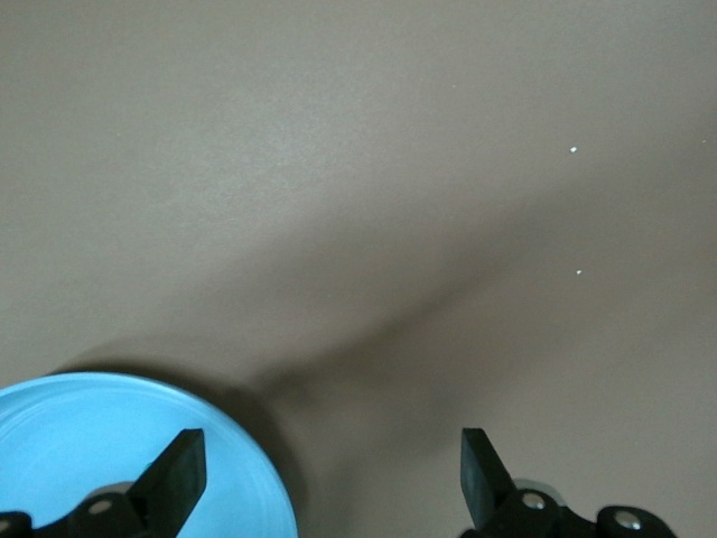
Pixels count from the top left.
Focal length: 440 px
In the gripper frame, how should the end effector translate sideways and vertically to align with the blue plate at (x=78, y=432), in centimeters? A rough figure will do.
The sideways and vertical offset from the gripper's axis to the blue plate at (x=78, y=432) is 14 centimetres to the left and 3 centimetres down.
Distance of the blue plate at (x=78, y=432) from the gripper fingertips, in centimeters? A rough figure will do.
The fingertips are 15 centimetres from the blue plate at (x=78, y=432).
